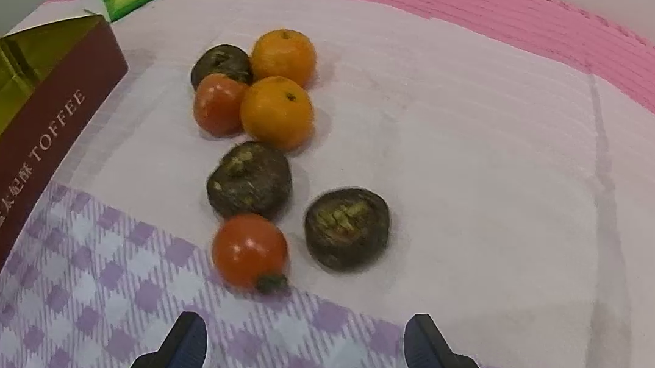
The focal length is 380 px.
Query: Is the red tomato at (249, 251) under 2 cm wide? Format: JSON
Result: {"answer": false}
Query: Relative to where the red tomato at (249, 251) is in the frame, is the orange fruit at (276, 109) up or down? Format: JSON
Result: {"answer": "up"}
